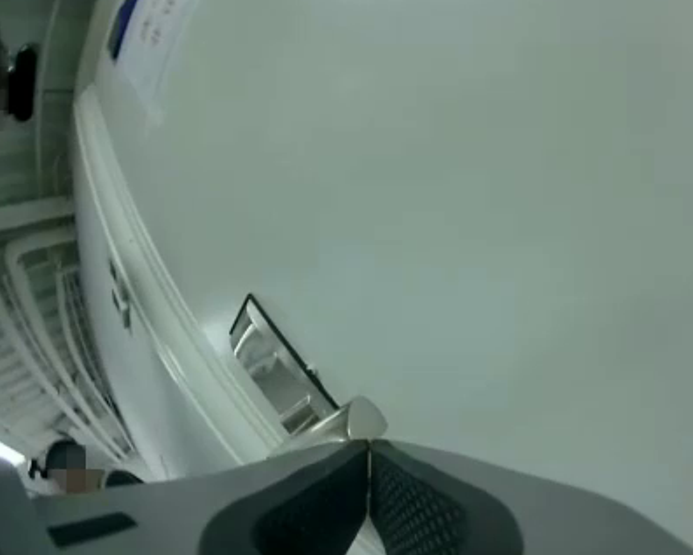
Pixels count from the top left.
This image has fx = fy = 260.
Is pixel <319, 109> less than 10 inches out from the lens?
yes
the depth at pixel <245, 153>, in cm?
The camera is 19.9 centimetres from pixel <245, 153>.
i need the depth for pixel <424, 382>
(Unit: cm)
Looks like 15.4 centimetres.
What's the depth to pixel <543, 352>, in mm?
Around 110 millimetres.
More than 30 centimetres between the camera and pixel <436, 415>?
no
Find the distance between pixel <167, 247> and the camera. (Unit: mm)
322 millimetres or so.
